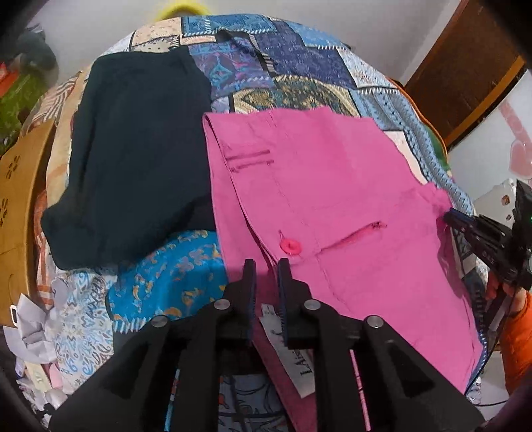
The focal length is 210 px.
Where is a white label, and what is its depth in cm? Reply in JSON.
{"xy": [299, 359], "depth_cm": 9.1}
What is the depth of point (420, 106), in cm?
141.6
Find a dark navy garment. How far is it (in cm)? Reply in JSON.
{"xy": [133, 160], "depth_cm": 18.1}
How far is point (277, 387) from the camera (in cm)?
8.6
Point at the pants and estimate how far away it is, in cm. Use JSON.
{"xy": [332, 206], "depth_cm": 18.8}
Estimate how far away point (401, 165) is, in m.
0.28
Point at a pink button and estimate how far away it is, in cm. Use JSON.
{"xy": [290, 247], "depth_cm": 14.7}
